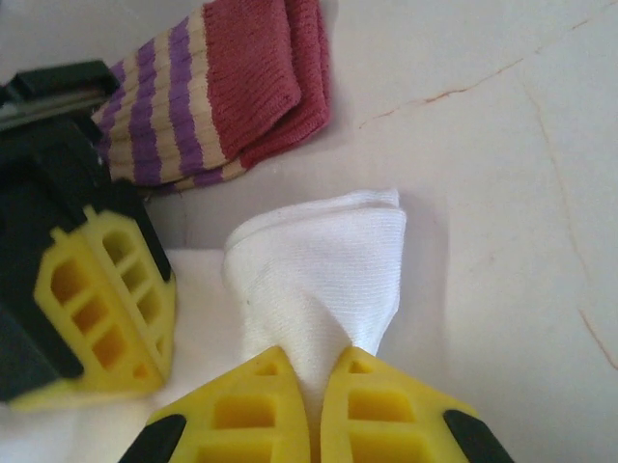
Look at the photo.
Where along the depth axis is the point at (105, 322), counting from the camera?
a. 107 mm
b. 71 mm
c. 47 mm
a. 107 mm
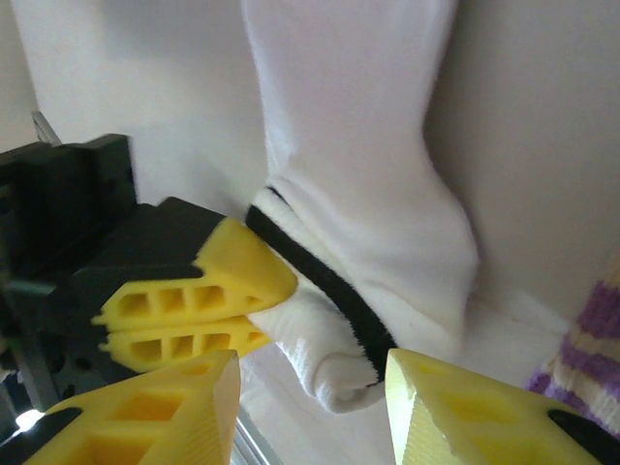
Where along the depth axis is the point at (470, 51), counting from the camera?
a. 24 mm
b. 90 mm
c. 47 mm
d. 13 mm
b. 90 mm
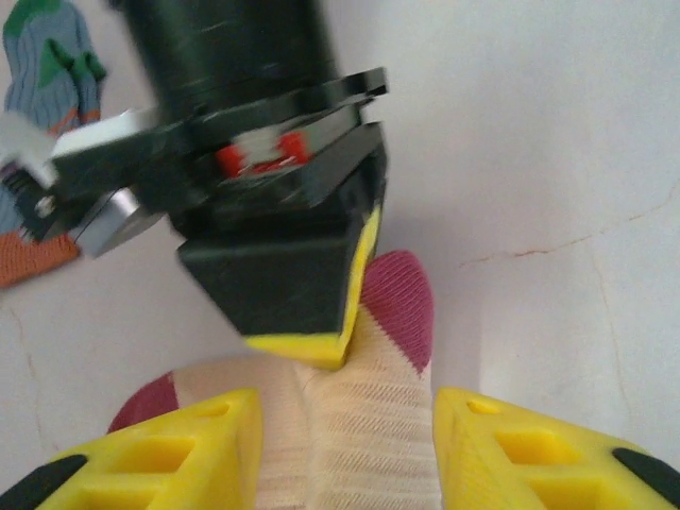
Where along the depth axis is the point at (449, 491), counting from the camera?
a. 54 mm
b. 81 mm
b. 81 mm
